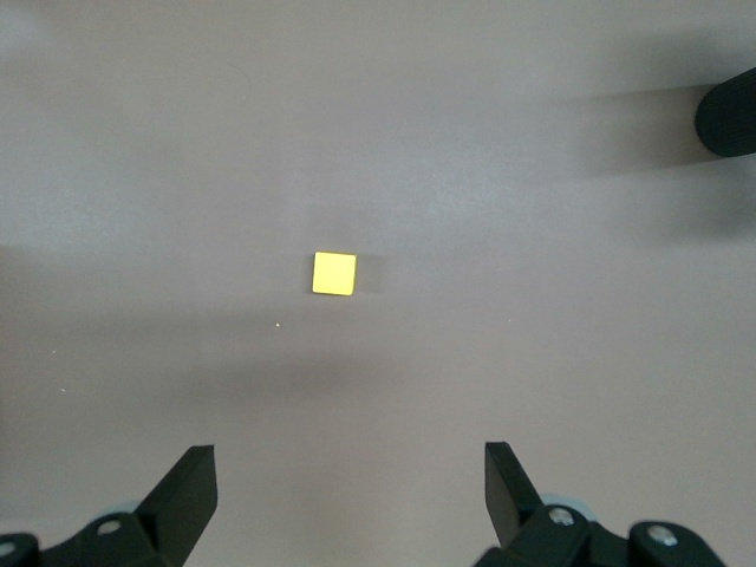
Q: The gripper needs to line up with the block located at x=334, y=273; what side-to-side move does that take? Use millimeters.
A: left by 40
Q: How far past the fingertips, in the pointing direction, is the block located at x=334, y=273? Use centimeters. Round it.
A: 39
